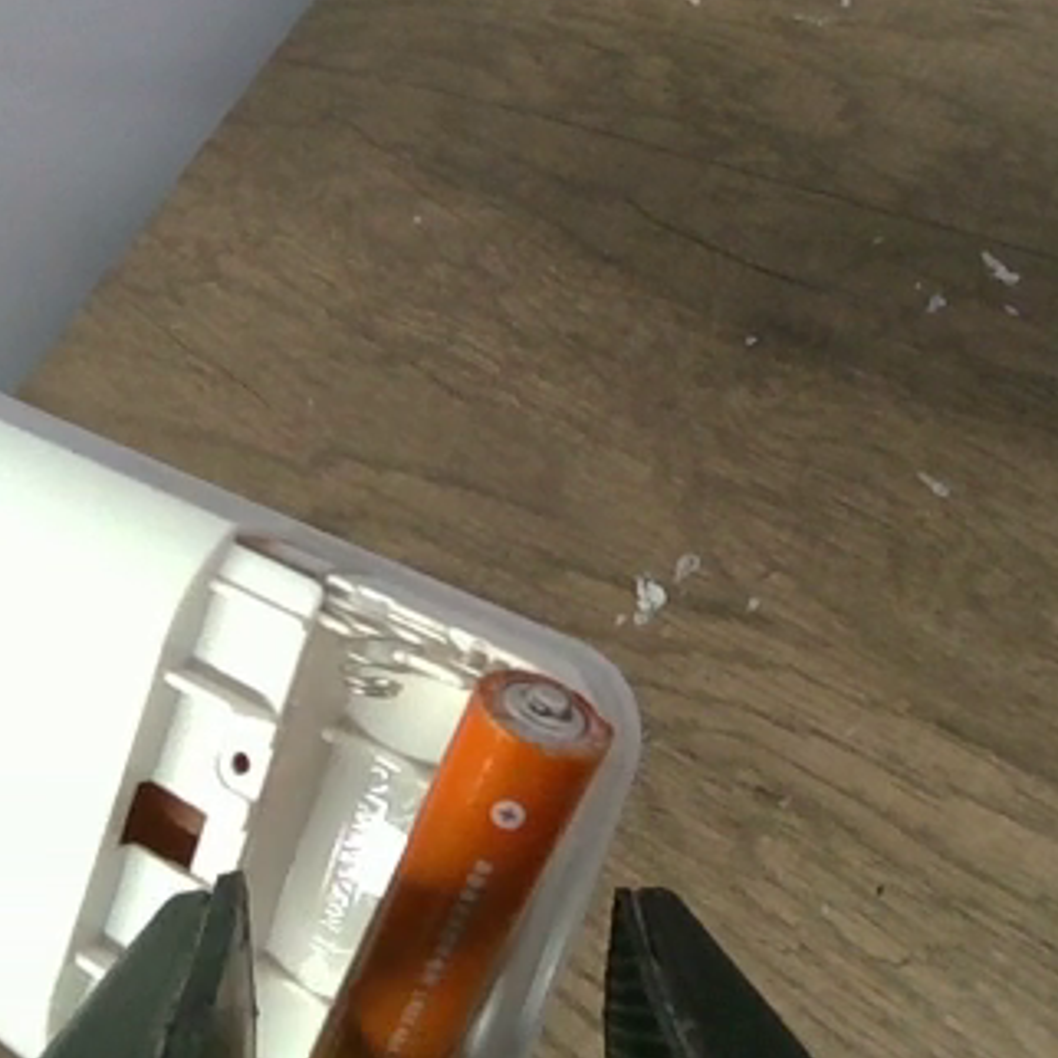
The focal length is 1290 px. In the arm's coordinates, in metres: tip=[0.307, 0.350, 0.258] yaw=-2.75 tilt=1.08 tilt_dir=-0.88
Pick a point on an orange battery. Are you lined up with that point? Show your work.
Orange battery: at (527, 744)
Spot straight below the gripper: (481, 968)
Error right in the image ≈ 0.009 m
Error up in the image ≈ 0.012 m
Image right, in the arm's axes = (cos(yaw), sin(yaw)) = (cos(-2.75), sin(-2.75)) = (-0.924, -0.382)
Image up, in the arm's axes = (-sin(yaw), cos(yaw)) = (0.382, -0.924)
Move = error right × image right + error up × image up = 0.009 × (-0.924, -0.382) + 0.012 × (0.382, -0.924) = (-0.004, -0.015) m
Target = tip + move = (0.307, 0.350) + (-0.004, -0.015) = (0.303, 0.335) m
Distance to move = √((-0.004)² + (-0.015)²) = 0.016 m
Lined up (within 0.02 m)? 0.016 < 0.02, so yes
